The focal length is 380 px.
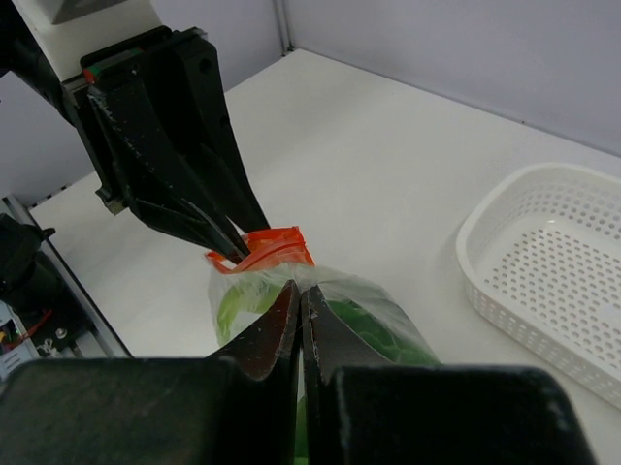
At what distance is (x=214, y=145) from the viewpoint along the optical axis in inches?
8.27

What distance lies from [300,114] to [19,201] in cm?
57.4

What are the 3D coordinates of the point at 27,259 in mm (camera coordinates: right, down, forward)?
(-355, 30, 472)

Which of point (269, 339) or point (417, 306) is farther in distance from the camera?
point (417, 306)

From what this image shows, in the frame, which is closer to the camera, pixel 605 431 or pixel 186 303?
pixel 605 431

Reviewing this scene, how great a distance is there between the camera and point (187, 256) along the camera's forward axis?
1.865 feet

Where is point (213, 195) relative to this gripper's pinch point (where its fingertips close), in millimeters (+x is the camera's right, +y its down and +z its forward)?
(-54, -45, 80)

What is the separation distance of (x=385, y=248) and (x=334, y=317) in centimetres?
43.8

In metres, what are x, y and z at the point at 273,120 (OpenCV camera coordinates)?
(-0.075, -0.232, 0.765)

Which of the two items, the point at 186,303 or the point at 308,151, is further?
the point at 308,151

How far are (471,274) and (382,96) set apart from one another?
0.50 meters

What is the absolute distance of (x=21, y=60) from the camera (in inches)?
8.64

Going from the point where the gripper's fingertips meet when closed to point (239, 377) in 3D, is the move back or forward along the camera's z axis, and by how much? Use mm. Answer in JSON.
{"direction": "back", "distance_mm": 114}

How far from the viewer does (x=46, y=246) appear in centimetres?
61.6

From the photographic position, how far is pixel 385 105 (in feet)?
2.47

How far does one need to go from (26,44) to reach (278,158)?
0.49m

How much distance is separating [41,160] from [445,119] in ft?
2.56

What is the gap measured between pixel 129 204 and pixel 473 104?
70.2 centimetres

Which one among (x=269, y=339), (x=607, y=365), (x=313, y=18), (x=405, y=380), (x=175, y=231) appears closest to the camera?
(x=405, y=380)

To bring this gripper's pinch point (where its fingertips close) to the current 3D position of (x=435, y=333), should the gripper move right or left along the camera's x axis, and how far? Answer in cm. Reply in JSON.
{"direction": "right", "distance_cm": 15.0}

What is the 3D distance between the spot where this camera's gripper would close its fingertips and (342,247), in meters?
0.40

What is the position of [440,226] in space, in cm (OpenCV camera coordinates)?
(18.5, -1.4, 54.3)

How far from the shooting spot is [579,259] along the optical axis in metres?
0.47

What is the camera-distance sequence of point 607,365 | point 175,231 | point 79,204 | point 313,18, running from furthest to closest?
point 313,18 → point 79,204 → point 607,365 → point 175,231

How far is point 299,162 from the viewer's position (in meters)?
0.67

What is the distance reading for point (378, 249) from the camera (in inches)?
20.89

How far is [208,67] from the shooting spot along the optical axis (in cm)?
19.6
